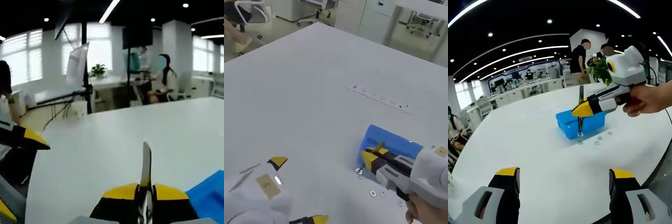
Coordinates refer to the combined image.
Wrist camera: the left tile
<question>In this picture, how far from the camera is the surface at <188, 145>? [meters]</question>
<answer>0.362 meters</answer>
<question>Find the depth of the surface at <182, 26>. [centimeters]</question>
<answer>342.6 centimeters</answer>
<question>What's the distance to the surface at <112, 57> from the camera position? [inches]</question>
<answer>177.4 inches</answer>
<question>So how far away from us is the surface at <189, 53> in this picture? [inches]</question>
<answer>148.6 inches</answer>
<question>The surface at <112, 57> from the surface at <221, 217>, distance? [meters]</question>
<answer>4.801 meters</answer>
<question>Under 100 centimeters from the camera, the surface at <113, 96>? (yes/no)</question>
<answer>No</answer>
